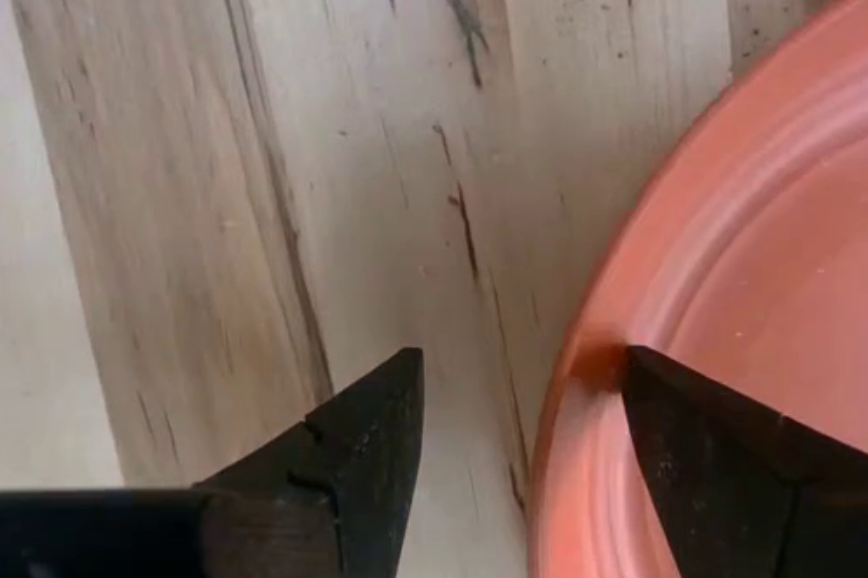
To aim the arm at the coral red plate at 814,269, jog it fifty-five millimetres right and seventeen millimetres up.
The along-axis distance from the fingertips to the coral red plate at 814,269 works out to eight millimetres.
